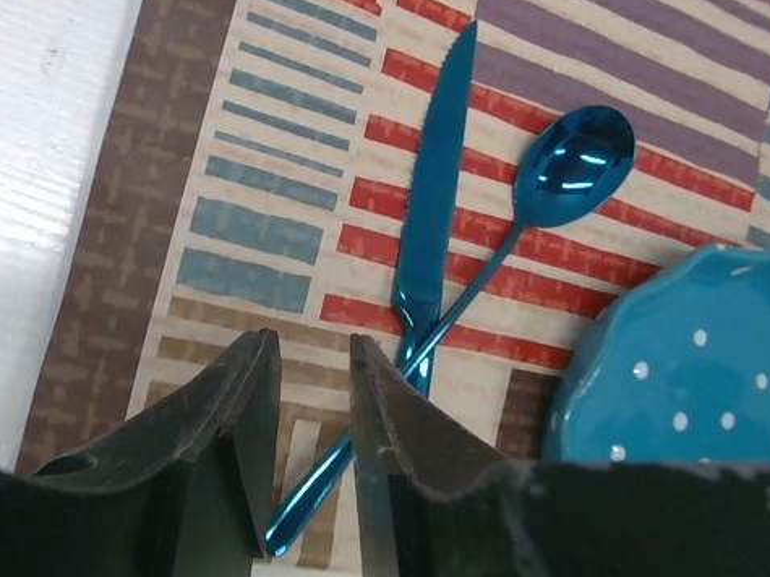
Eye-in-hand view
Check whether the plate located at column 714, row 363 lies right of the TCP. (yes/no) Yes.
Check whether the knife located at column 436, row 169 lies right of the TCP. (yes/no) Yes.
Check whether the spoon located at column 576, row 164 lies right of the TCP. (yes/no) Yes.
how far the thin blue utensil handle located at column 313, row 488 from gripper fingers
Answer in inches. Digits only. 3.5
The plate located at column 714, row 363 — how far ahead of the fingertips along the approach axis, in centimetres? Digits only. 6.9
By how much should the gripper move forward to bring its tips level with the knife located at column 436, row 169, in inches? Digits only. 4.1
